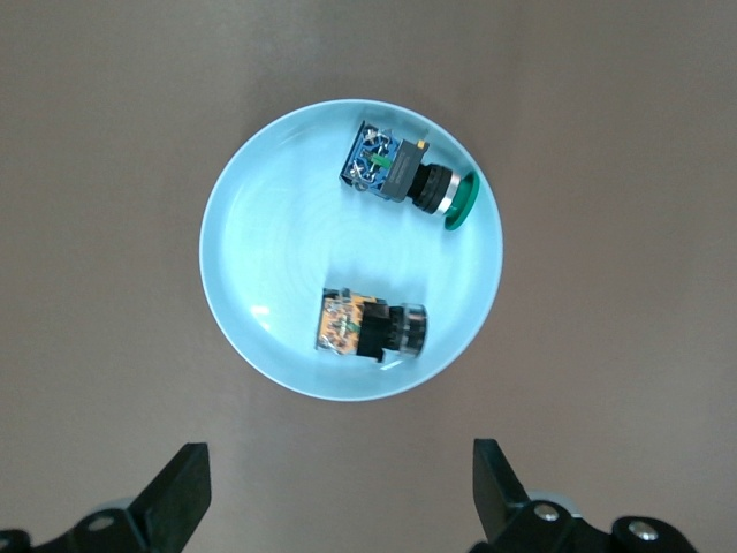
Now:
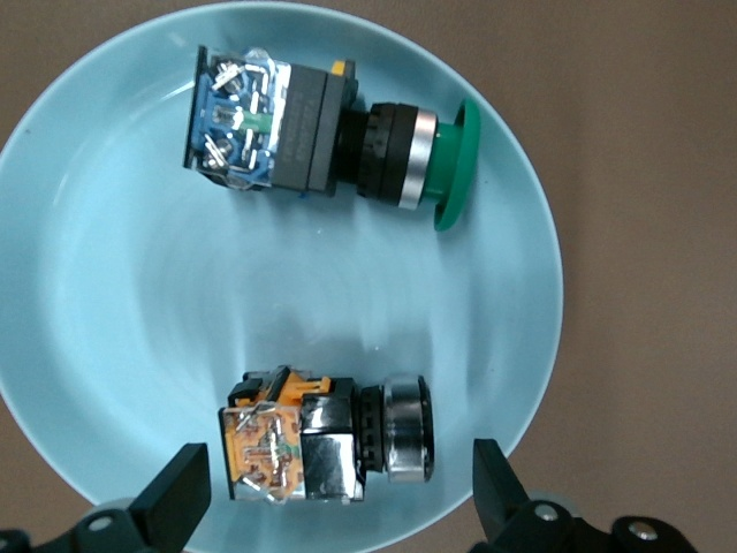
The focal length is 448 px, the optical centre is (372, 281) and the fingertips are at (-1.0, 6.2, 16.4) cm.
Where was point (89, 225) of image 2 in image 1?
[257, 191]
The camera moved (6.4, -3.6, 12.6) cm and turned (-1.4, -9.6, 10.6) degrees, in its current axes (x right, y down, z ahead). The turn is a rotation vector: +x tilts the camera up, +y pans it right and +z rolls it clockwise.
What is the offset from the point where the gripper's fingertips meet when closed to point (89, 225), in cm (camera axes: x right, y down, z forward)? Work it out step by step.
In image 1: (257, 191)
Lens distortion: small
Without the rotation = (257, 191) rotated by (1.4, 9.6, -10.6) degrees = (319, 198)
Disparity in x = 319 - 89 = 230 px
Pixels from centre = 319 - 372 = -53 px
Depth = (focal length * move right - pixels from centre * move ahead) / disparity = (448 * 6.4 - (-53) * 12.6) / 230 = (2867.2 - (-667.8)) / 230 = 3535 / 230 = 15.4 cm
Right of the camera = (x - centre x) * depth / focal length = (89 - 372) * 15.4 / 448 = -9.7 cm
Down from the camera = (y - centre y) * depth / focal length = (225 - 281) * 15.4 / 448 = -1.9 cm
From the fingertips = (right, down, depth) - fingertips = (-9.7, -1.9, 15.4) - (-1.0, 6.2, 16.4) = (-8.7, -8.1, -1.0) cm
Between the fingers? no
